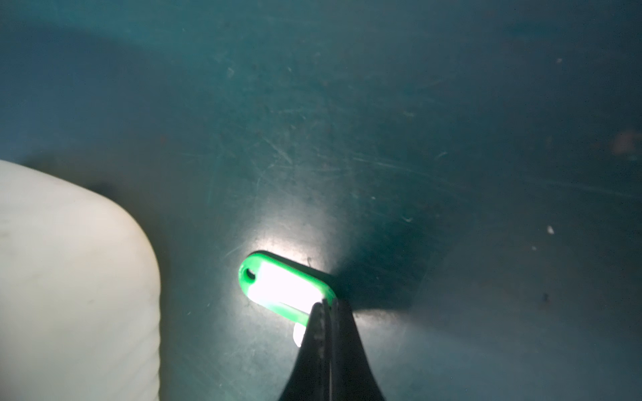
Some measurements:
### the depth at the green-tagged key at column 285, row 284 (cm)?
around 9.6cm

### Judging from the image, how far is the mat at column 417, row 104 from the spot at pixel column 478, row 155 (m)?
around 0.026m

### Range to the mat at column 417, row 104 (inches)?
around 3.0in

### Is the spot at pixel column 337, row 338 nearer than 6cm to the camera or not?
no

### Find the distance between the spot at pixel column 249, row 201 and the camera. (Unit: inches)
around 3.9in

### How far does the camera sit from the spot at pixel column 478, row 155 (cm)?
around 7.4cm

